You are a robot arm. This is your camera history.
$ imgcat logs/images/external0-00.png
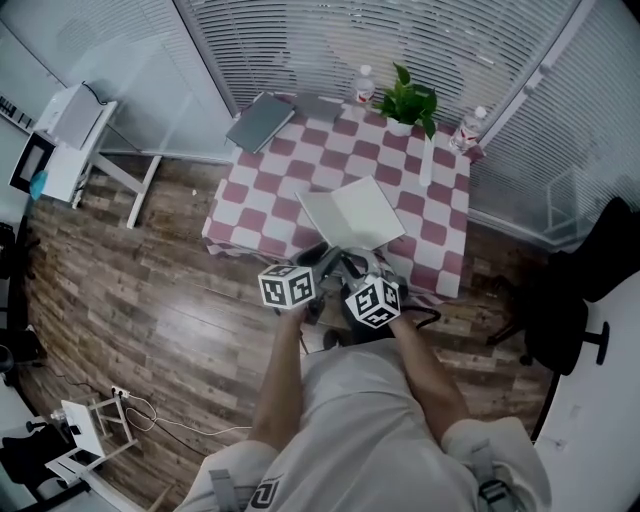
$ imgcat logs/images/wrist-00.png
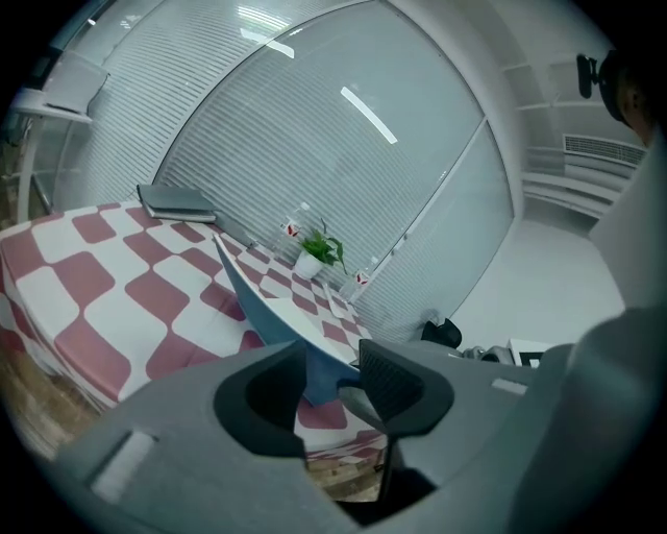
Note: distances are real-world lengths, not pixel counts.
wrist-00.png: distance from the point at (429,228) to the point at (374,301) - 0.541 meters
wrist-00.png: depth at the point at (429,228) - 0.823 meters
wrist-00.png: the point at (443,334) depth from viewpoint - 1.119 meters
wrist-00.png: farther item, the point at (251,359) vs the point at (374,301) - the point at (374,301)
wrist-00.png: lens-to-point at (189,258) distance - 0.245 meters
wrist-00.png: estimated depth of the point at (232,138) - 0.434 meters
